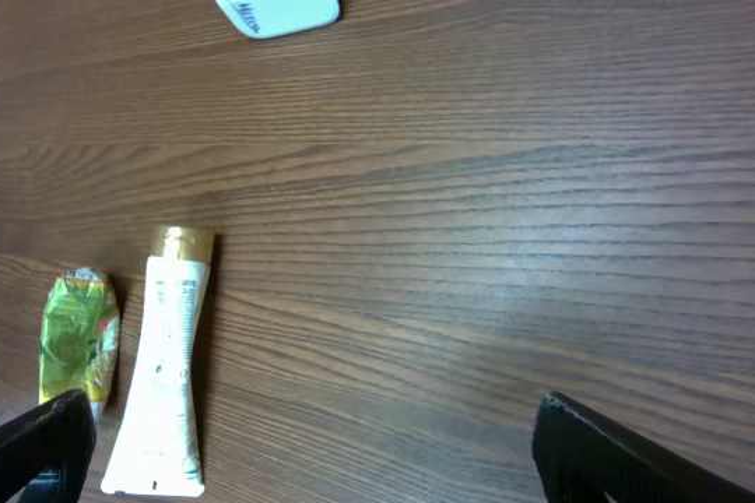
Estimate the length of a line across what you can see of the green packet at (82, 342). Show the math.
Actual size ≈ 6.2 cm
Endpoints: (41, 337), (116, 347)
Size in the image = sqrt((116 - 41)^2 + (347 - 337)^2) = 76 px
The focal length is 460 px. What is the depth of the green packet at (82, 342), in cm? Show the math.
Distance from the camera = focal length * actual size / size in the image = 460 * 6.2 / 76 = 37.5 cm
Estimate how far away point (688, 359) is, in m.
0.24
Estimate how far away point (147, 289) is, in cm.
34.8
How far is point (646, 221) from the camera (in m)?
0.25
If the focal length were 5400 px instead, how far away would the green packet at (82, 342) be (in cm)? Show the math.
Distance from the camera = focal length * actual size / size in the image = 5400 * 6.2 / 76 = 440.5 cm
